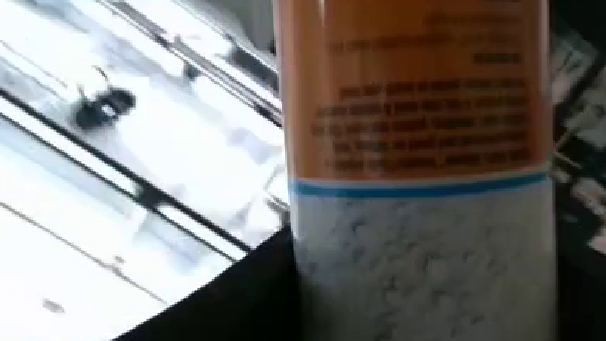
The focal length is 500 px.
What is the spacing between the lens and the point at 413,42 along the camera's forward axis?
0.236 ft

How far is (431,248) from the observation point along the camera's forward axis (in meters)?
0.073

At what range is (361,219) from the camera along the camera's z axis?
0.076m

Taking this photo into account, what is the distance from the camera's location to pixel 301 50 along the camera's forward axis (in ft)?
0.266

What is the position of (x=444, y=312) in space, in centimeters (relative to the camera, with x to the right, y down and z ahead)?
(2.1, 2.1, 7.3)

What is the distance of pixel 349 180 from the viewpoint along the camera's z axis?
0.077m

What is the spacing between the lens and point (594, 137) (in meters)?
2.713

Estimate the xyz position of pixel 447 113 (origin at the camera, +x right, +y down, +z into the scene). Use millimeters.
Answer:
(21, -8, 72)

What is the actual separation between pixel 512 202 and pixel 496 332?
0.066 ft

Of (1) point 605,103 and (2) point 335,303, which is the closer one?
(2) point 335,303

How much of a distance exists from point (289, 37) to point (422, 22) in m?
0.023

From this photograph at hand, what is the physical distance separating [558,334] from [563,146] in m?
2.997

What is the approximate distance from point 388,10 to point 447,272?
0.131 feet

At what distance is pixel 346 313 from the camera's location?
0.078 meters

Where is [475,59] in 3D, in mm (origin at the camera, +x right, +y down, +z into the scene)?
(26, -16, 72)

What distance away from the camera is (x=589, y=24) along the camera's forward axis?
1.893m

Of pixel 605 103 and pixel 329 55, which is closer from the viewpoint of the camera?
pixel 329 55

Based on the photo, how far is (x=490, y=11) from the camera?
0.072m

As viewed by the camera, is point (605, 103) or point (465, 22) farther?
point (605, 103)
